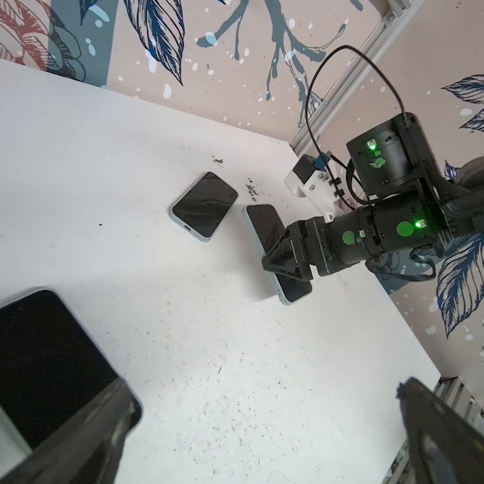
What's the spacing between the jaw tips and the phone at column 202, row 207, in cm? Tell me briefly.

Around 38.1 centimetres to the phone at column 202, row 207.

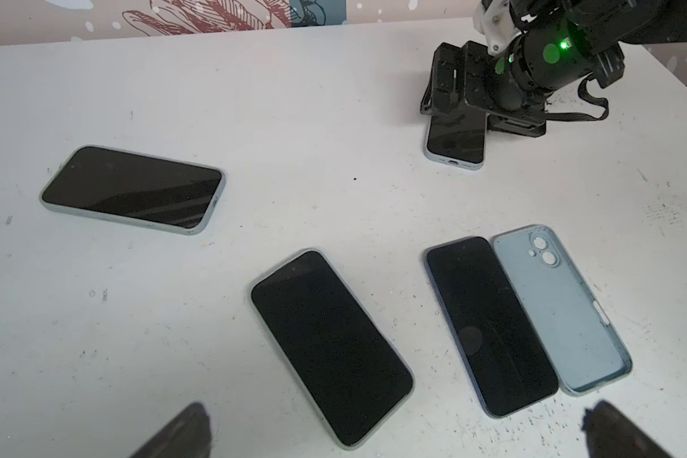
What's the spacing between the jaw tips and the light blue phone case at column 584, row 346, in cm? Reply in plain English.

Around 31.6 centimetres to the light blue phone case at column 584, row 346.

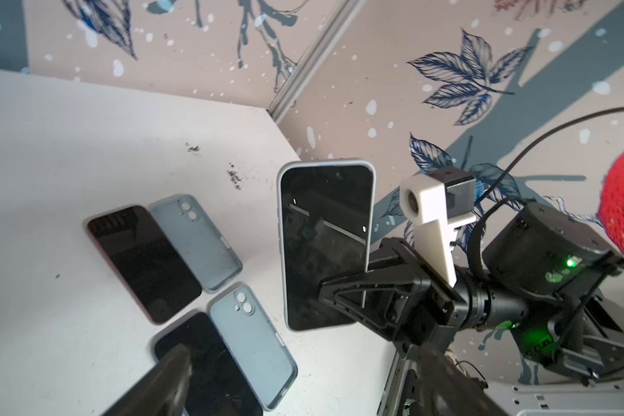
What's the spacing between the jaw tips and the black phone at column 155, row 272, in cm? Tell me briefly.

Around 28.6 centimetres to the black phone at column 155, row 272.

